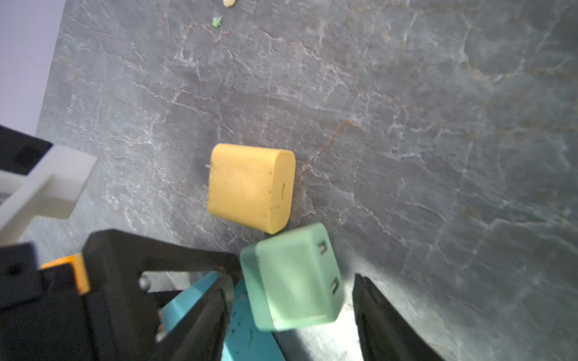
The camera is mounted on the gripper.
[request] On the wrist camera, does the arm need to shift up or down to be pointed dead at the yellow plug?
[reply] Up
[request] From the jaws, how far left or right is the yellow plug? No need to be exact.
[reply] 2 centimetres left
